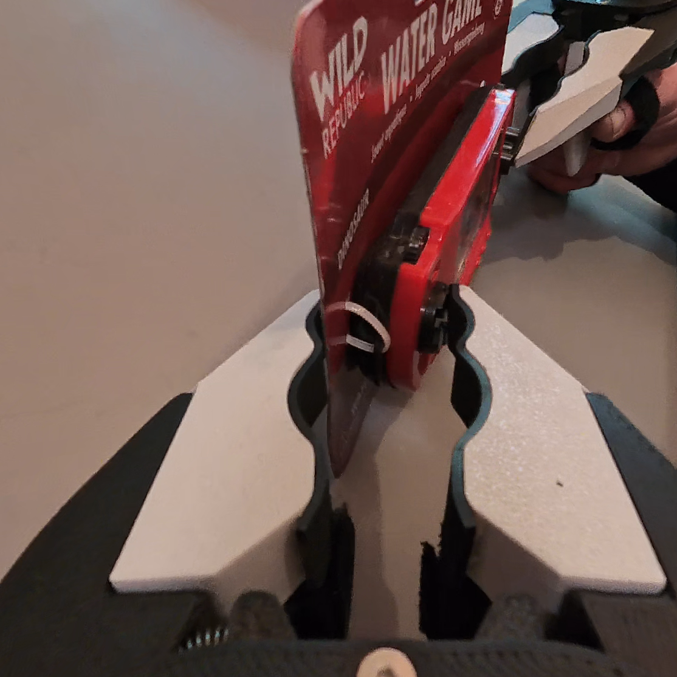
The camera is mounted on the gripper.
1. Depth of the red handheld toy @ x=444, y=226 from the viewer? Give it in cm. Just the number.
13.6
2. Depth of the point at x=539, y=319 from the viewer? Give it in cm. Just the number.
26.4
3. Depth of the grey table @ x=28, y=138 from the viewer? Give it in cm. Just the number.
22.2
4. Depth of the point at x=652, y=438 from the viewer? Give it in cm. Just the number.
24.3
